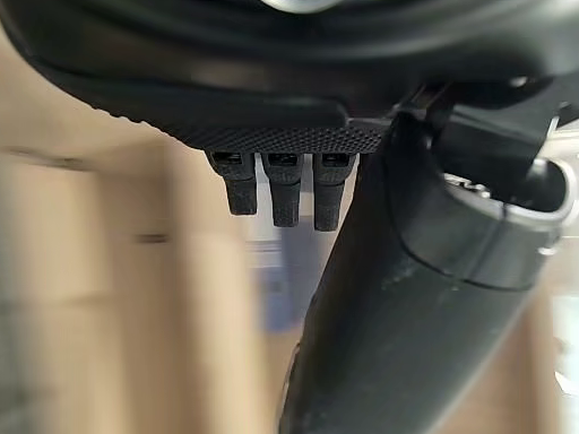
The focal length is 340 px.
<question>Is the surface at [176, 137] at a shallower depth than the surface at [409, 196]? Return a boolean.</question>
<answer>false</answer>
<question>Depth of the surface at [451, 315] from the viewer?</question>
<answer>6.4 cm</answer>
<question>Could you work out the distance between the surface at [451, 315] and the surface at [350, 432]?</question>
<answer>4.6 cm</answer>
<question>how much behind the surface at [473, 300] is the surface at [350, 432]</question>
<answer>2.7 cm</answer>
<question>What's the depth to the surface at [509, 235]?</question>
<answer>5.3 cm</answer>
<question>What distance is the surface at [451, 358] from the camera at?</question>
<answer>7.0 cm</answer>
